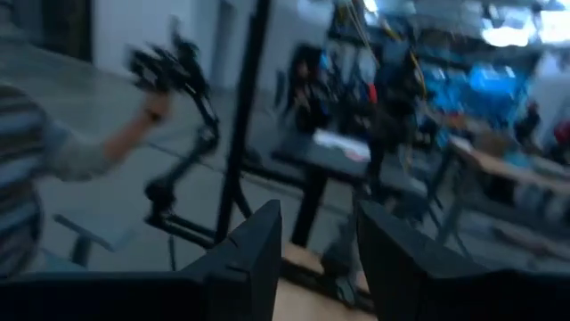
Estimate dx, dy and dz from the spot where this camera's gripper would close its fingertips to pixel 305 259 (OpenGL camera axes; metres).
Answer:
(0.051, -0.303, -0.834)

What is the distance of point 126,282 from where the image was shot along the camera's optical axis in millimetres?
36

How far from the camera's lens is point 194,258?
2.861 ft

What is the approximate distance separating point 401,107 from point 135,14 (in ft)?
15.57

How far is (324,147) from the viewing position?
1.26 m

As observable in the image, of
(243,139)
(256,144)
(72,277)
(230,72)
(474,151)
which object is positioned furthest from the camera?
(230,72)

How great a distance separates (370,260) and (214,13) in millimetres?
5091

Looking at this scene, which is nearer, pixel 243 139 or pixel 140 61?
pixel 140 61

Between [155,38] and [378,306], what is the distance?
5.03 meters

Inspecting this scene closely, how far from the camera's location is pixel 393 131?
1.980 feet

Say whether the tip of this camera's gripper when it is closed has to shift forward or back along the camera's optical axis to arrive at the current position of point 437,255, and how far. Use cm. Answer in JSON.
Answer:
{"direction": "back", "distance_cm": 4.6}

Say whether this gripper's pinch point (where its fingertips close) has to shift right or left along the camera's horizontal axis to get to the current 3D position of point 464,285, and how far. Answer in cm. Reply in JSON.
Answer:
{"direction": "right", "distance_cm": 1.8}

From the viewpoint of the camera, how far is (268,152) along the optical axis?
1.20 metres

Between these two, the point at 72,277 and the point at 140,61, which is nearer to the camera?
the point at 72,277

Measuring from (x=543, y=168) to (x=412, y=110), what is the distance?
1.78 metres

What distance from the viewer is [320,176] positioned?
1.07m

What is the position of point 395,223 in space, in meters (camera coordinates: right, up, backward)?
(0.030, -0.017, -0.080)

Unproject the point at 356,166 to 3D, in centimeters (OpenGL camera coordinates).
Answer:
(27.5, -1.8, -112.6)

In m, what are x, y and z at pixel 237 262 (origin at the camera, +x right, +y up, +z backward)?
(-0.010, -0.021, -0.061)

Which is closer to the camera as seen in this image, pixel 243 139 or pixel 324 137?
pixel 243 139

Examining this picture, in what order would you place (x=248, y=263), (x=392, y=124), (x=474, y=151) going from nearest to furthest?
(x=248, y=263)
(x=392, y=124)
(x=474, y=151)

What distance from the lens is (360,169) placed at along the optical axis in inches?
43.03

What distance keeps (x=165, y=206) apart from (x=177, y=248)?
0.461 feet

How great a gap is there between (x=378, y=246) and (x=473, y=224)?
264.4 centimetres

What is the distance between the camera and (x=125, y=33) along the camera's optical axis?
420.4 cm

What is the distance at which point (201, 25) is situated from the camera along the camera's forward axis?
4460mm

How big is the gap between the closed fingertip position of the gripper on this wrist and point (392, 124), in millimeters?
543
